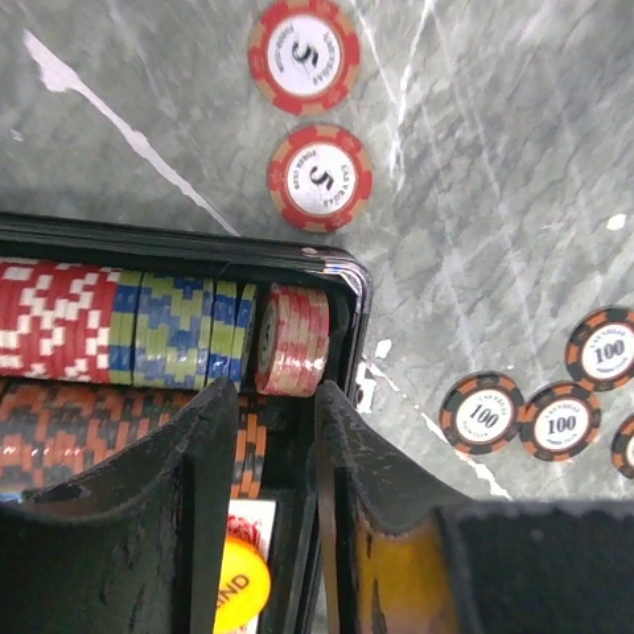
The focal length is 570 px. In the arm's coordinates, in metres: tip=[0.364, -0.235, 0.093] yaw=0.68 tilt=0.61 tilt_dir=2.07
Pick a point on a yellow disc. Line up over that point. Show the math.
Yellow disc: pixel (245, 573)
Spot straight below the gripper: (265, 335)
Offset right in the picture ≈ -0.009 m
Offset up in the picture ≈ -0.105 m
Picture right, in the arm's axes = (cos(yaw), sin(yaw)) = (cos(0.68), sin(0.68)) = (0.778, 0.629)
Picture up, in the arm's axes = (-sin(yaw), cos(yaw)) = (-0.629, 0.778)
Move = offset right * picture right + offset up * picture up = -0.009 * (0.778, 0.629) + (-0.105) * (-0.629, 0.778) = (0.059, -0.087) m
Target = tip + move = (0.364, -0.235) + (0.059, -0.087) = (0.423, -0.322) m
Length of the move = sqrt(0.059^2 + (-0.087)^2) = 0.105 m
Lined up before the move (within 0.02 m)? 0.105 >= 0.02, so no
